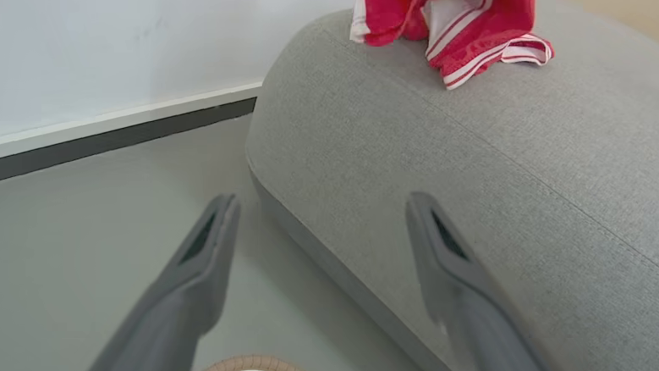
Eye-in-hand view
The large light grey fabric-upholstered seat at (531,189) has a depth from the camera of 37.0 cm.
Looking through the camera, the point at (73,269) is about 49.3 cm away.
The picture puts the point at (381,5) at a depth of 40.5 cm.
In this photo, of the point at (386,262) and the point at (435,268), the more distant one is the point at (386,262).
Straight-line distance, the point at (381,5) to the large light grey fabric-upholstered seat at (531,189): 22.5 cm.
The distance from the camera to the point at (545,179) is 37.0 cm.
